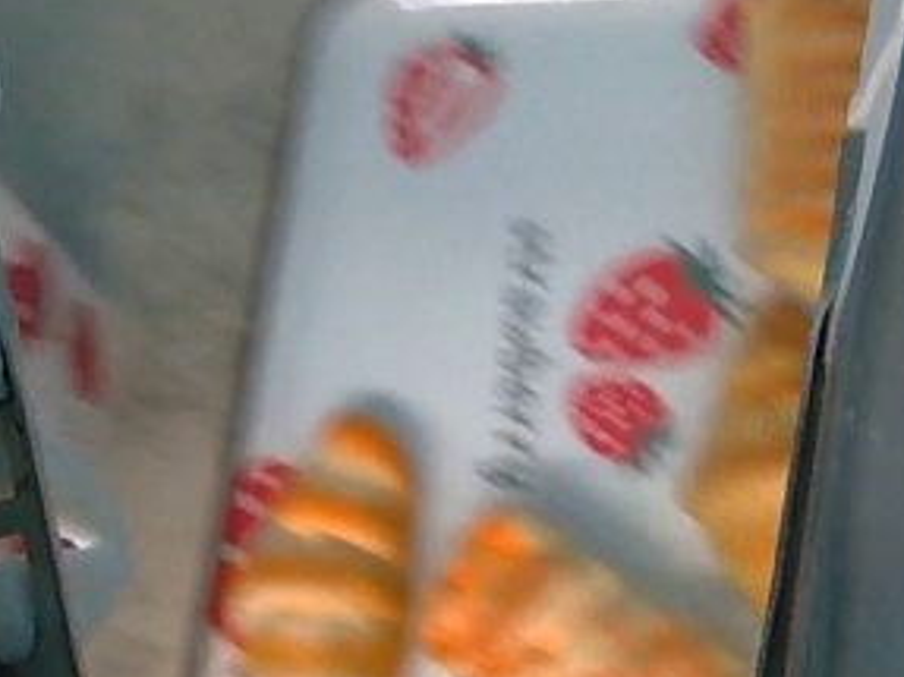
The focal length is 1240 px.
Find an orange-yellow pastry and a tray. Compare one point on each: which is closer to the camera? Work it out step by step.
Orange-yellow pastry: pixel (316, 606), depth ≈ 40.5 cm
Tray: pixel (442, 244), depth ≈ 49.5 cm
Depths: 40.5 < 49.5
Answer: orange-yellow pastry
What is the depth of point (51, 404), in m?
0.461
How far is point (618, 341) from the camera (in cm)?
46.2
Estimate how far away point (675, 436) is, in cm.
44.1
